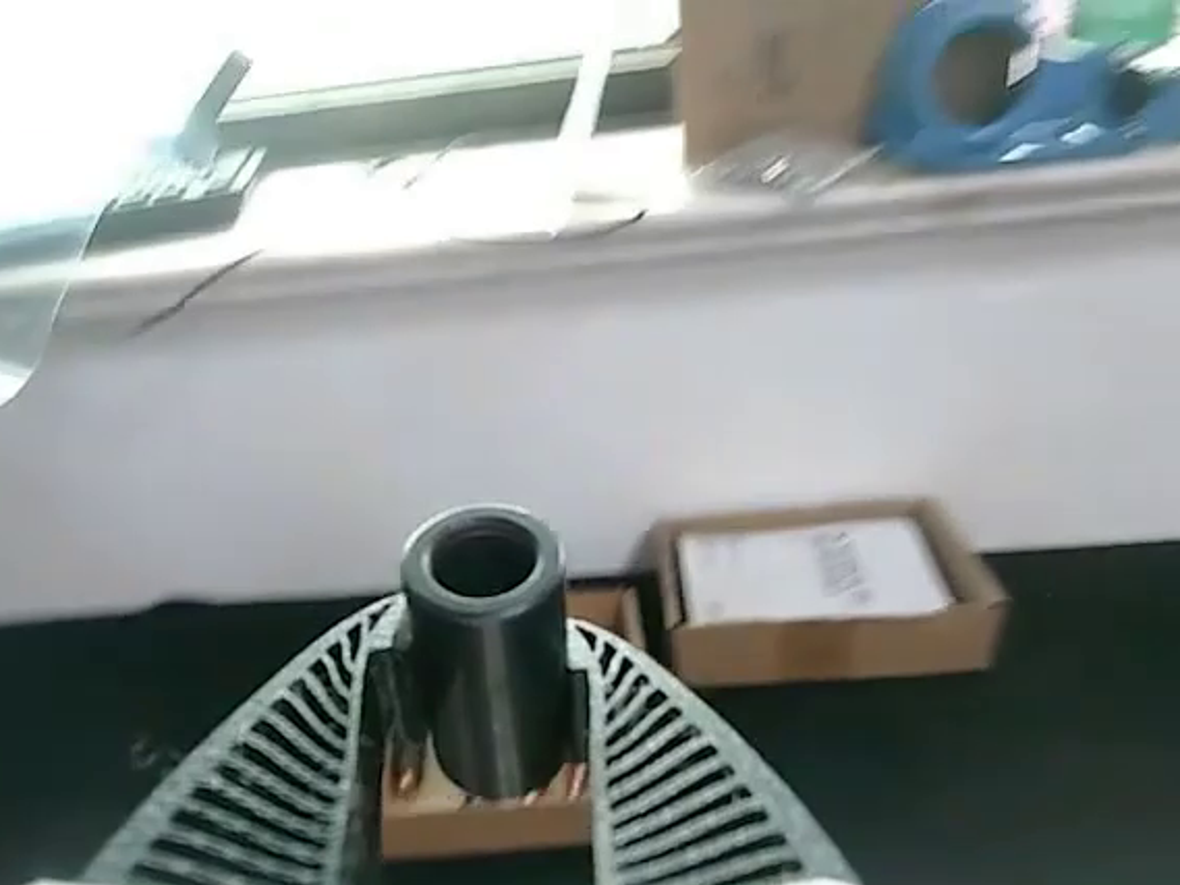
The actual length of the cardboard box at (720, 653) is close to 18.4cm.
